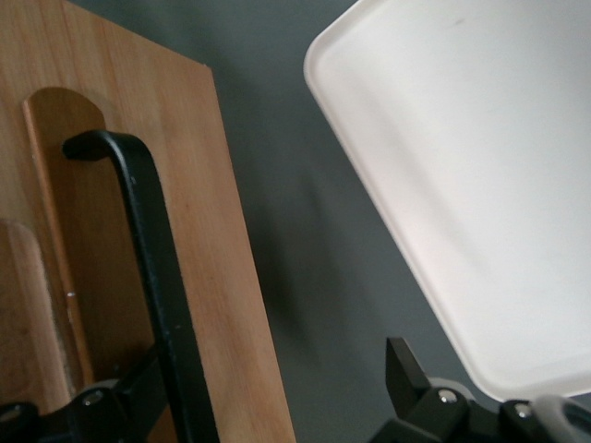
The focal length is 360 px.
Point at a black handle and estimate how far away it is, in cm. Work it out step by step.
Location: (181, 368)
Endpoints: (97, 130), (213, 419)
Size in pixels = sqrt((213 - 97)^2 + (419 - 130)^2) = 311 px
True size: about 10.1 cm
Distance from the camera = focal length * true size / size in pixels = 360 * 10.1 / 311 = 11.7 cm
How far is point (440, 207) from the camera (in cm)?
31.6
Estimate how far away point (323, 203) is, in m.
0.364
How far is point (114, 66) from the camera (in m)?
0.163
